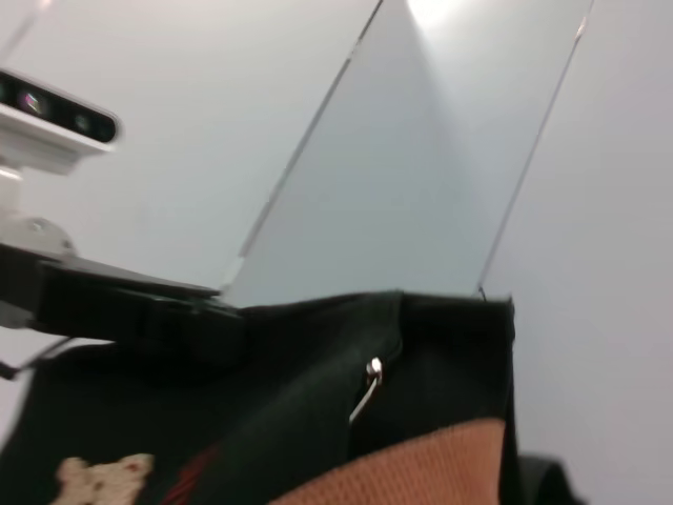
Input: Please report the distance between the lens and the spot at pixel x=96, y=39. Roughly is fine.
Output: 0.80 metres
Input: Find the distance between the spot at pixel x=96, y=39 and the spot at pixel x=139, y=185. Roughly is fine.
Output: 0.19 metres
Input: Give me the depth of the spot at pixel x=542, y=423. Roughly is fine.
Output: 0.61 metres
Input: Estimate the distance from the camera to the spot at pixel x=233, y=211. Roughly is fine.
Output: 0.99 metres
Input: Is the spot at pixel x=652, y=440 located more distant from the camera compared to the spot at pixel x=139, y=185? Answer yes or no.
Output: no
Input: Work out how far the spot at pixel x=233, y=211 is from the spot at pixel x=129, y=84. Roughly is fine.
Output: 0.24 metres
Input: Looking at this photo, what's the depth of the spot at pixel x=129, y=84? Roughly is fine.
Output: 0.84 metres
